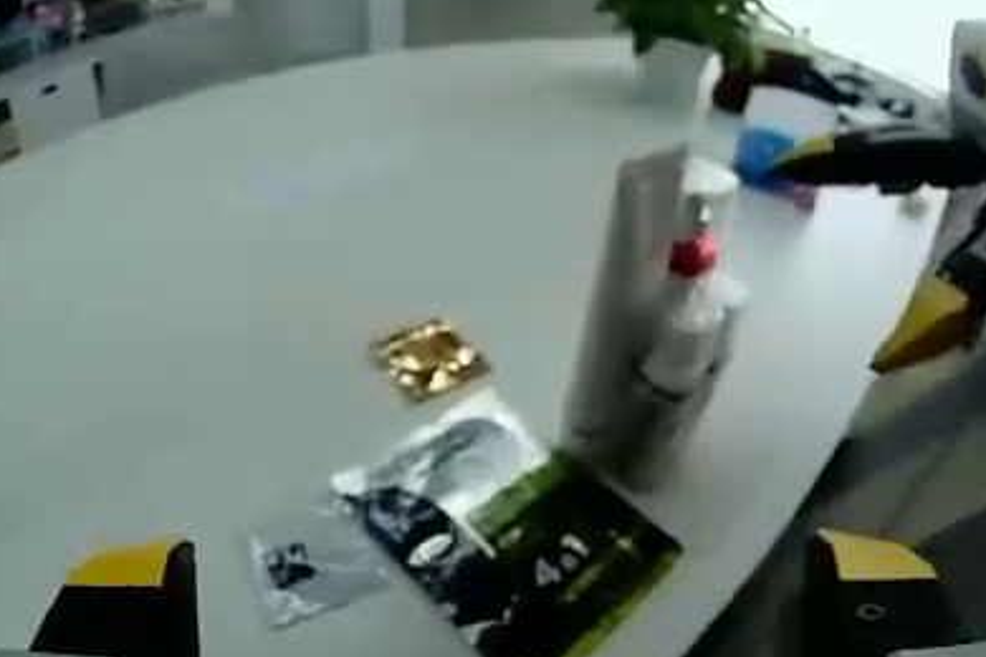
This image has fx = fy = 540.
Relative to the dark green-and-black sachet seen at (544,567), does the gold foil square belong to the foreground or the background of the shot?
1) the foreground 2) the background
-> 2) the background
With y measured upward from the image's bottom edge, which of the dark green-and-black sachet seen at (544,567) or the gold foil square comes first when sorting by y ascending?
1) the dark green-and-black sachet 2) the gold foil square
-> 1) the dark green-and-black sachet
Suppose scene points in front of the lens get negative z values. Which object's z is the minimum of the two, the gold foil square or the dark green-and-black sachet seen at (544,567)?
1) the gold foil square 2) the dark green-and-black sachet
-> 1) the gold foil square
Scanning the photo bottom row first and moving up, which gets encountered later, the gold foil square or the dark green-and-black sachet seen at (544,567)?
1) the dark green-and-black sachet 2) the gold foil square
-> 2) the gold foil square
